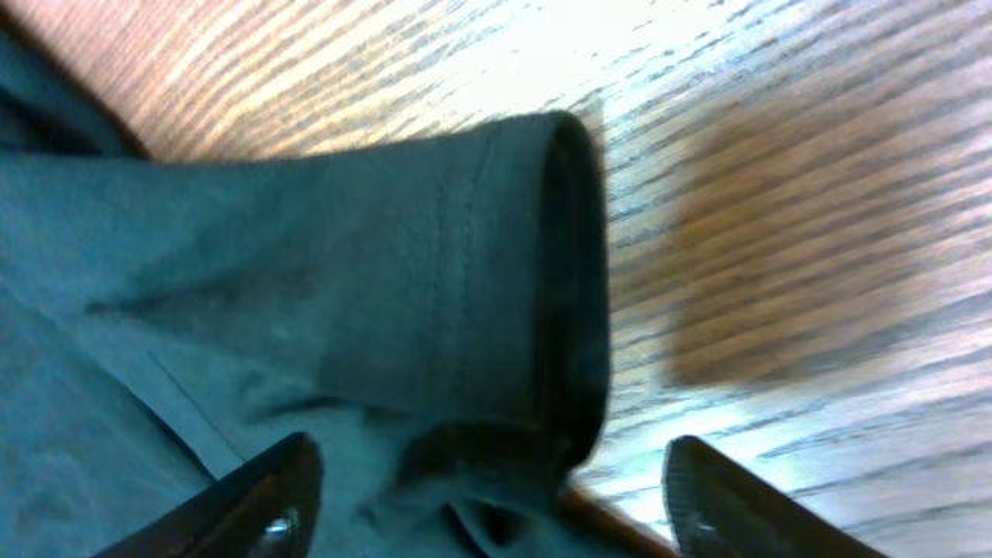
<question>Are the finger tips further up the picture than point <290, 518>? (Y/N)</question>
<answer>Y.</answer>
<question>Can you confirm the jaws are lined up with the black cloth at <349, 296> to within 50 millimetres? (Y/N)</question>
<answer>Y</answer>
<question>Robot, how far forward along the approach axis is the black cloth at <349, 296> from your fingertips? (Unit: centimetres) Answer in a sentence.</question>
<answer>The forward distance from the fingertips along the tool axis to the black cloth at <349, 296> is 3.6 centimetres.</answer>
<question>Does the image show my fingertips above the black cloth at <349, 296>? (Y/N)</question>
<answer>N.</answer>
